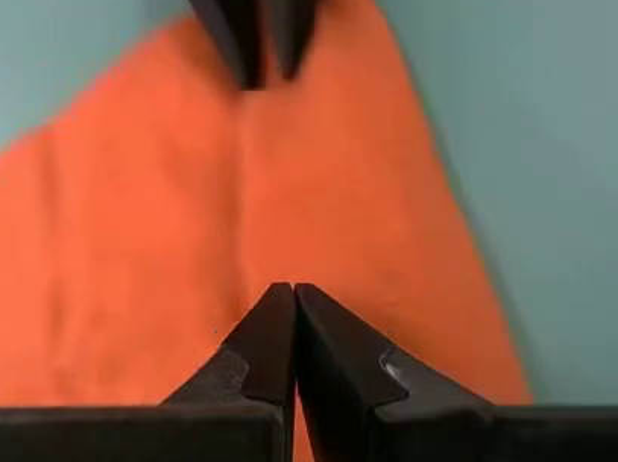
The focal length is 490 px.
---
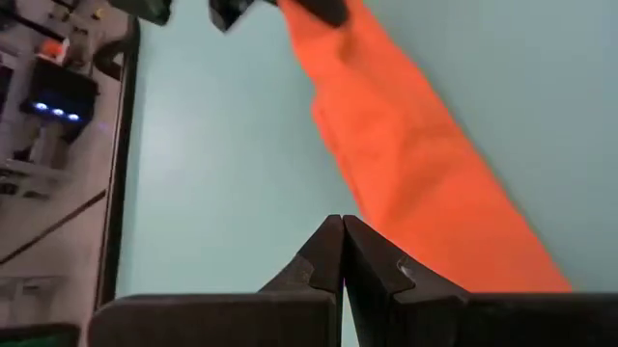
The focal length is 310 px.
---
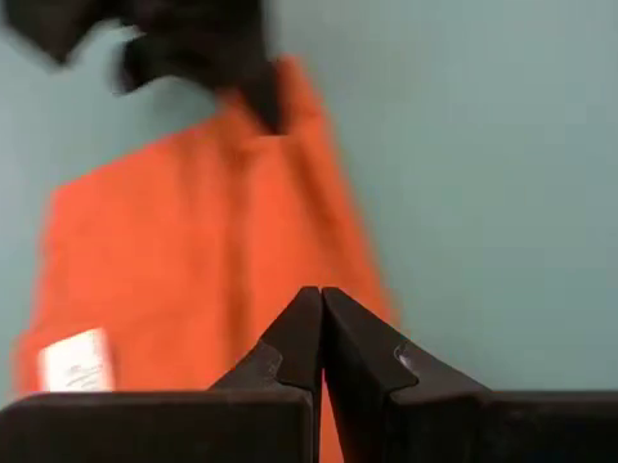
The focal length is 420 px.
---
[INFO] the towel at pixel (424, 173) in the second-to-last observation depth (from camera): 204 millimetres.
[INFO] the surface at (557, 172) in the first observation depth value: 151 millimetres.
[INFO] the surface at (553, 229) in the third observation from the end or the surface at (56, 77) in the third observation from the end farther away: The surface at (56, 77) in the third observation from the end.
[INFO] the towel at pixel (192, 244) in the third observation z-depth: 248 millimetres.
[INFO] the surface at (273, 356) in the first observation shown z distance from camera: 71 millimetres.
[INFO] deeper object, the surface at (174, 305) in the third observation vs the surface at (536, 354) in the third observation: The surface at (174, 305) in the third observation.
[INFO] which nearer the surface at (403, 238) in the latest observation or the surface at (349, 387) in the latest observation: The surface at (349, 387) in the latest observation.
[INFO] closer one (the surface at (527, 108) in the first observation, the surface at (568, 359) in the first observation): The surface at (568, 359) in the first observation.
